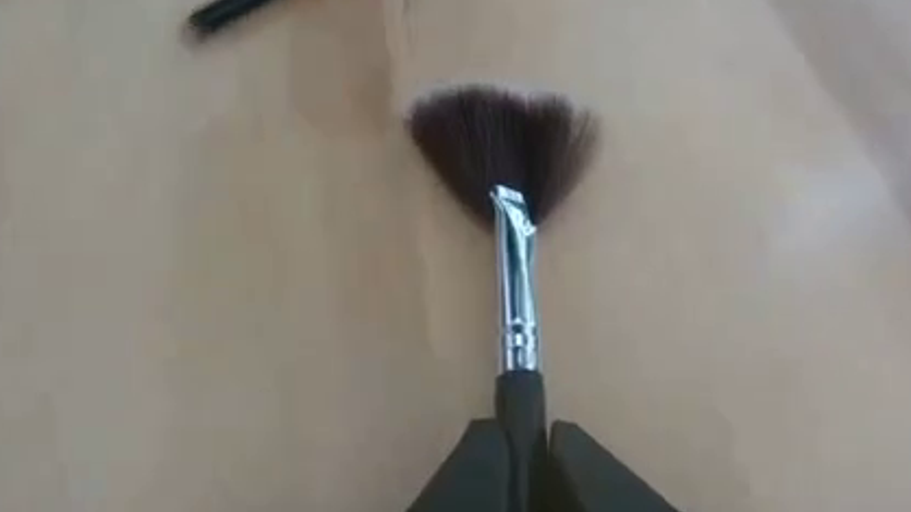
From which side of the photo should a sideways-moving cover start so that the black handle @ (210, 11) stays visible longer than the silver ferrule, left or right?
Right.
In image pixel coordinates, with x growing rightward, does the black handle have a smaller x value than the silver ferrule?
Yes.
